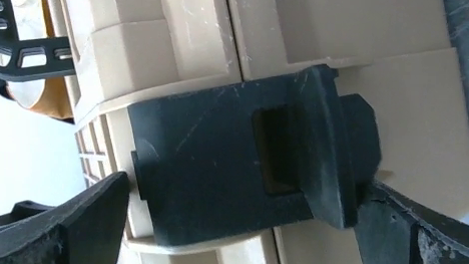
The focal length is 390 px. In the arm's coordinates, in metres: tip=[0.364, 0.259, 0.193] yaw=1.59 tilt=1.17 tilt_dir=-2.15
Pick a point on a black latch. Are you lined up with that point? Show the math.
Black latch: pixel (257, 161)
Spot straight below the gripper: (239, 183)
Error right in the image ≈ 0.014 m
Error up in the image ≈ 0.015 m
Image right, in the arm's axes = (cos(yaw), sin(yaw)) = (cos(1.59), sin(1.59)) = (-0.019, 1.000)
Image up, in the arm's axes = (-sin(yaw), cos(yaw)) = (-1.000, -0.019)
Move = error right * image right + error up * image up = 0.014 * (-0.019, 1.000) + 0.015 * (-1.000, -0.019) = (-0.015, 0.014) m
Target = tip + move = (0.364, 0.259) + (-0.015, 0.014) = (0.349, 0.273) m
Length of the move = sqrt((-0.015)^2 + 0.014^2) = 0.021 m
Lined up (within 0.02 m)? 0.021 >= 0.02, so no
